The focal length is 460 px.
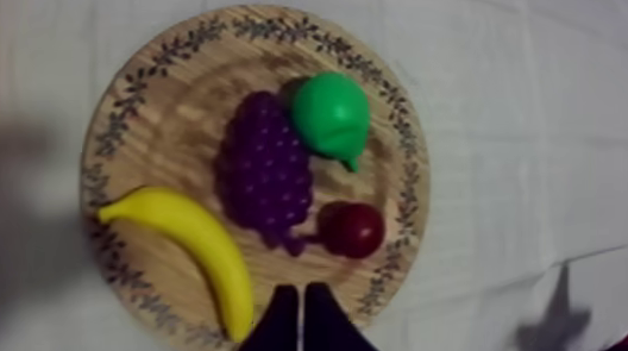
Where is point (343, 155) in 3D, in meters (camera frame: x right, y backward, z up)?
(0.025, -0.402, 0.018)

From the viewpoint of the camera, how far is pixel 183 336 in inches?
14.32

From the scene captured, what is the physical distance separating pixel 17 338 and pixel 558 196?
65.0cm

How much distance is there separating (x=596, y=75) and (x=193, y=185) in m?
0.63

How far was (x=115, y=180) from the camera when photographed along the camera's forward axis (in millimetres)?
354

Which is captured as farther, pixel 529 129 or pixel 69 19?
pixel 529 129

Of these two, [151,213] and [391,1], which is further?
[391,1]

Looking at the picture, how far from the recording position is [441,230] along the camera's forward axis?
483 millimetres

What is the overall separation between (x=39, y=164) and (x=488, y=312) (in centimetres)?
50.2

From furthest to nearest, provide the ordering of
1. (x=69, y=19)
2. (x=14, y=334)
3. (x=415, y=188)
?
(x=415, y=188) → (x=69, y=19) → (x=14, y=334)

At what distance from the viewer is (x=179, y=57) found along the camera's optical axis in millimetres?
378

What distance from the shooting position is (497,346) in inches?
20.20

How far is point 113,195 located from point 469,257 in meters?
0.38

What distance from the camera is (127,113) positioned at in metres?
0.36

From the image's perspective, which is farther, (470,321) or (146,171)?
(470,321)

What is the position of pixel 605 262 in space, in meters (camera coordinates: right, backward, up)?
(0.466, -0.615, -0.133)

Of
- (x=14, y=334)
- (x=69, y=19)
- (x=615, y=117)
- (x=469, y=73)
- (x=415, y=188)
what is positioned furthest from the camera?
(x=615, y=117)

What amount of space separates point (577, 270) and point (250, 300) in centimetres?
49.1

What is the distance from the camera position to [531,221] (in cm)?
54.1

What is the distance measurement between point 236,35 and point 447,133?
0.821 feet

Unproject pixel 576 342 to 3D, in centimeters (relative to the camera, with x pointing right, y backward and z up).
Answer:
(40.1, -58.2, -24.7)

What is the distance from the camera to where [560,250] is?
1.855 feet

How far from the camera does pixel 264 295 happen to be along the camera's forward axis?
0.40 meters
